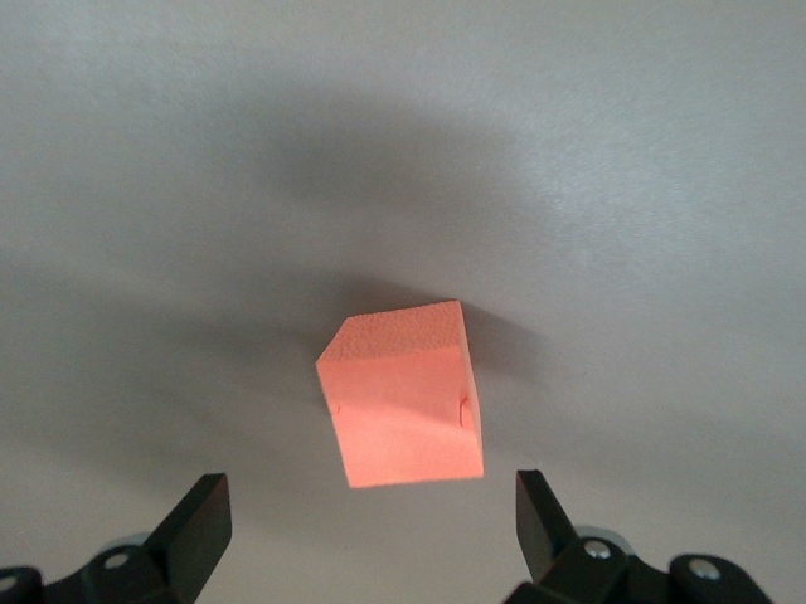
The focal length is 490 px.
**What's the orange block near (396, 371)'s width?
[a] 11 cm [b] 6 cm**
b

